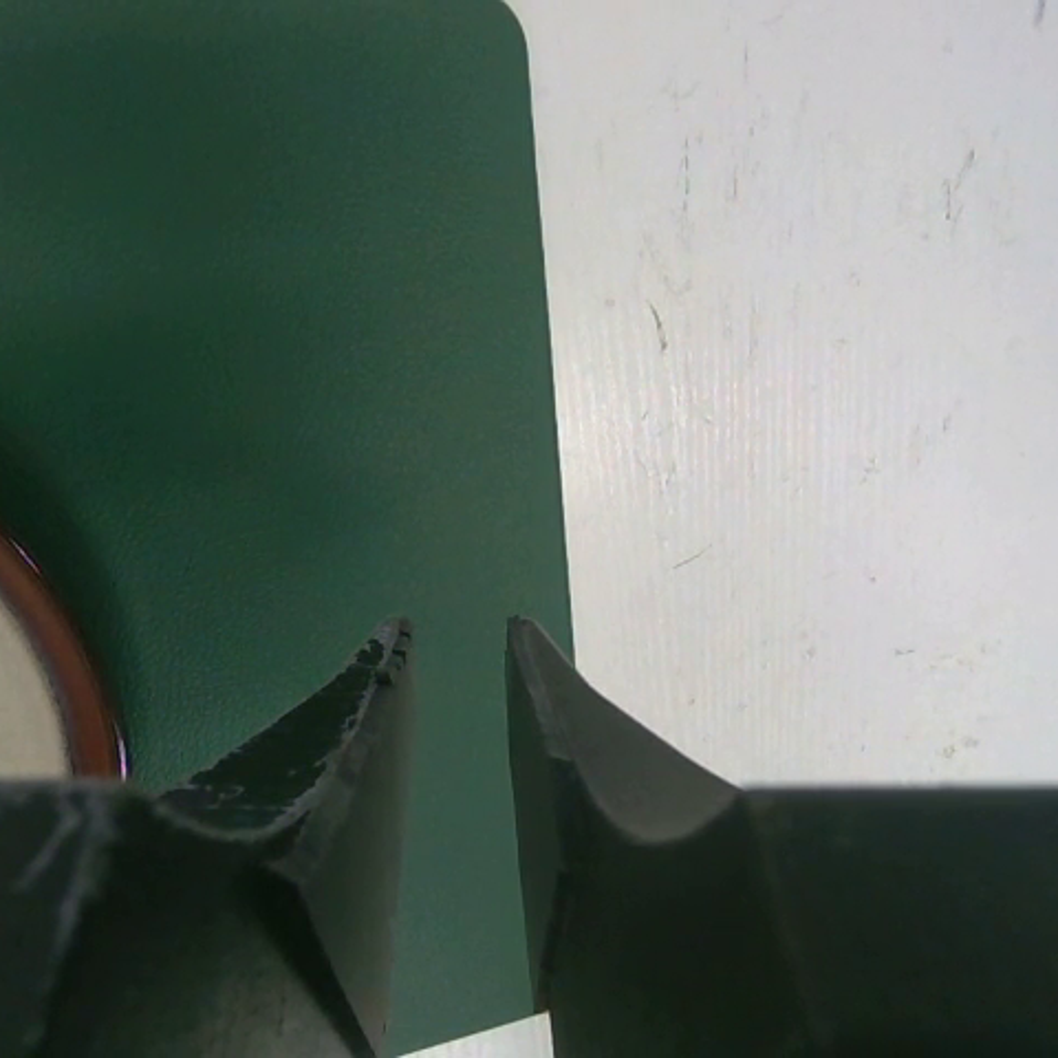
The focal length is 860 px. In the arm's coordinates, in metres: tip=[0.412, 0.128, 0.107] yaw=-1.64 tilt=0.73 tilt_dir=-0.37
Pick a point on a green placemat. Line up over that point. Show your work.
Green placemat: pixel (184, 270)
Going straight down, the gripper lands at: (381, 543)
Error right in the image ≈ -0.047 m
Error up in the image ≈ 0.069 m
Image right, in the arm's axes = (cos(yaw), sin(yaw)) = (cos(-1.64), sin(-1.64)) = (-0.069, -0.998)
Image up, in the arm's axes = (-sin(yaw), cos(yaw)) = (0.998, -0.069)
Move = error right × image right + error up × image up = -0.047 × (-0.069, -0.998) + 0.069 × (0.998, -0.069) = (0.072, 0.042) m
Goal = tip + move = (0.412, 0.128) + (0.072, 0.042) = (0.484, 0.170) m
Length of the move = √(0.072² + 0.042²) = 0.083 m
Lined up already (within 0.02 m)? 0.083 ≥ 0.02, so no
